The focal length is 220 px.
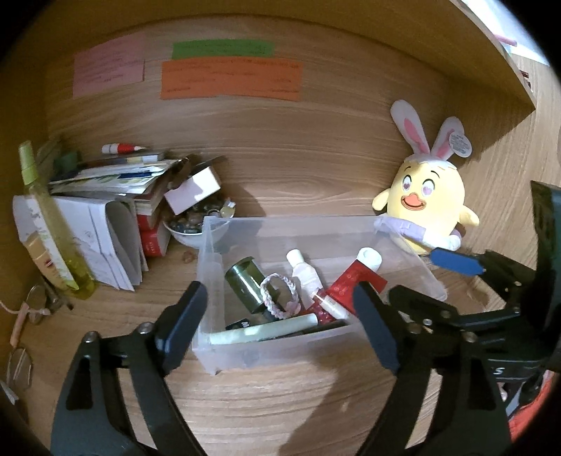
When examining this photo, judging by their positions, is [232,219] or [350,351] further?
[232,219]

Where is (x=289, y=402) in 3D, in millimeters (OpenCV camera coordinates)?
(9, 166, 154)

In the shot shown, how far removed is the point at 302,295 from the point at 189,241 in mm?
164

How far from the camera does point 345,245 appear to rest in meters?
0.32

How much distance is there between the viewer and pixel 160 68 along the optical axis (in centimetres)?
20.8

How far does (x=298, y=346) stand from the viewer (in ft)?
0.50

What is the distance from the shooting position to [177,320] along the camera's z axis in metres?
0.07

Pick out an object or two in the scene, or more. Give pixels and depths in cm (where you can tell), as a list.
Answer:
- braided pink ring [281,298]
- clear plastic bin [316,232]
- yellow-green spray bottle [53,225]
- dark green bottle [245,284]: 21.0 cm
- red pack [352,282]
- pale stick [267,330]: 18.3 cm

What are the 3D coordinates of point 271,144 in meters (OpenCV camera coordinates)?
(-0.014, -0.129, 0.319)

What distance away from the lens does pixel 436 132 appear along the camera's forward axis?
0.34 metres

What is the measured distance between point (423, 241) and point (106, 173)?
0.44 m

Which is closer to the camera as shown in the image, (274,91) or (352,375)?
(352,375)

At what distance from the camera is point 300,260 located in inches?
11.26

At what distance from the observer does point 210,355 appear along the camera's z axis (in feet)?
0.44

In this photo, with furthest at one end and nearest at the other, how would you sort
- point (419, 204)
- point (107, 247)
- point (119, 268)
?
point (419, 204) → point (119, 268) → point (107, 247)

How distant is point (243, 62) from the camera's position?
23.5cm

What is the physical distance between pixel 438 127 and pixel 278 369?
51.5cm

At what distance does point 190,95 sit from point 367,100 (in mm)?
280
